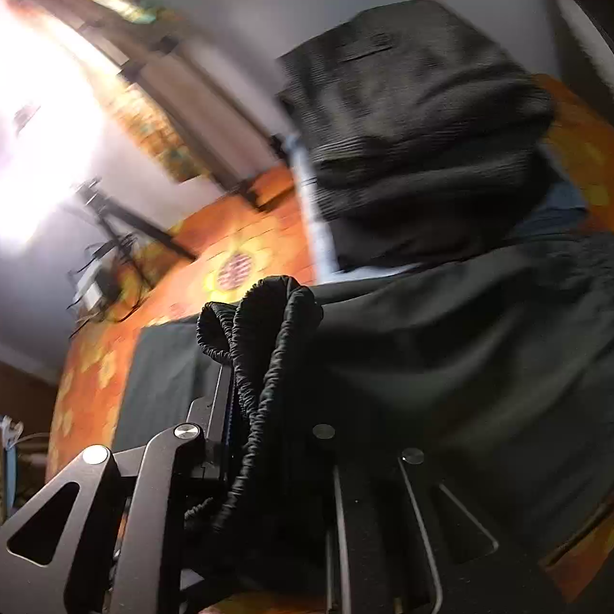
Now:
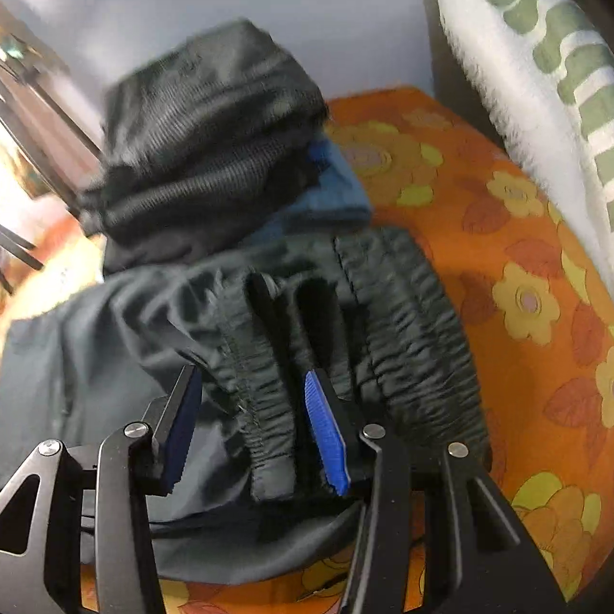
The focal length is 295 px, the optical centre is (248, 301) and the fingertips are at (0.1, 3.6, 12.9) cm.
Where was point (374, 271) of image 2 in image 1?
out of view
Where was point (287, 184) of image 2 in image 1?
[538, 180]
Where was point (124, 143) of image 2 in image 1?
[350, 115]
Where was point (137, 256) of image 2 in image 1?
[397, 244]
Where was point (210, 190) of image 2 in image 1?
[485, 178]
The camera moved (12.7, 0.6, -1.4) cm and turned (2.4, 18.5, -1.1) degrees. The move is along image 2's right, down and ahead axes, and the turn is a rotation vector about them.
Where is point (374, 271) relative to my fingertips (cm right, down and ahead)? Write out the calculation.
Same point in image 1: out of view, so can't triangulate
Estimated depth ≈ 15.3 cm
Right of the camera ≈ 7.0 cm
Down from the camera ≈ -1.7 cm
Offset = (right, down, depth) - fingertips = (7.0, -1.7, 15.3) - (0.1, 3.6, 12.9) = (6.9, -5.3, 2.4) cm
Between the fingers? no
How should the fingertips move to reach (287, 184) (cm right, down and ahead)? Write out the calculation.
Same point in image 1: (538, 180)
Lens distortion: too large to triangulate
Estimated depth ≈ 18.8 cm
Right of the camera ≈ 2.7 cm
Down from the camera ≈ -8.0 cm
Offset = (right, down, depth) - fingertips = (2.7, -8.0, 18.8) - (0.1, 3.6, 12.9) = (2.6, -11.6, 5.9) cm
Between the fingers? no
